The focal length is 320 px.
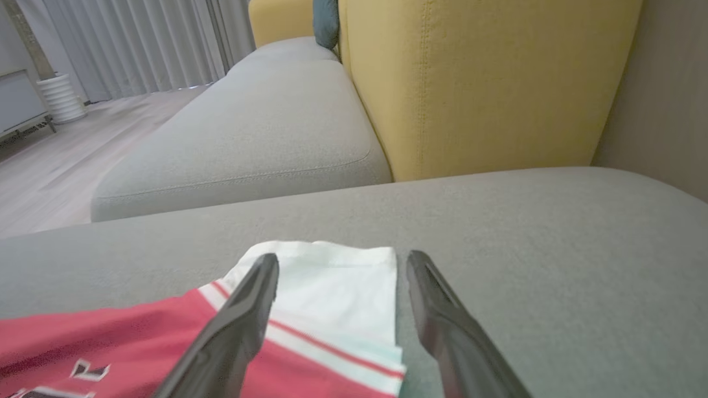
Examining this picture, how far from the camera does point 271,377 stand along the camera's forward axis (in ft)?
0.475

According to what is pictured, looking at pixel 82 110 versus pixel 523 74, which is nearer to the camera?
pixel 523 74

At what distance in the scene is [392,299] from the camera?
215 millimetres

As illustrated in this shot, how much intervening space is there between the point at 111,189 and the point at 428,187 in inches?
21.61

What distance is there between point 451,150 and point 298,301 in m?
0.360

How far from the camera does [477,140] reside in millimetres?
483

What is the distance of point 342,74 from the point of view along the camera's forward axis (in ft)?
3.930

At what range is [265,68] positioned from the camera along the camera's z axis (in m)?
1.343

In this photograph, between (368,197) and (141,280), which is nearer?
(141,280)

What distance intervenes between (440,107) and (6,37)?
376.9cm

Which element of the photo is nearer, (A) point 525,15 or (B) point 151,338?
(B) point 151,338

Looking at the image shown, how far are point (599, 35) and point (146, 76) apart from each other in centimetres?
403.4

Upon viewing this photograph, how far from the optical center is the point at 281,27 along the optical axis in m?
2.500

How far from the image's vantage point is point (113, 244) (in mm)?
321

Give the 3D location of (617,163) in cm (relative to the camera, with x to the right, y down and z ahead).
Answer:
(39.3, -5.3, 49.2)

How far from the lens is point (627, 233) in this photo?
27.1 centimetres

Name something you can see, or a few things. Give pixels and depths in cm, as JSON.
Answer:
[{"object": "white sleeve", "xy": [324, 281], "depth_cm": 23.2}, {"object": "yellow sofa backrest", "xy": [473, 74], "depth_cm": 43.9}]

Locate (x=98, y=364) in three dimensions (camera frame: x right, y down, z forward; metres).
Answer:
(-0.163, 0.104, 0.180)
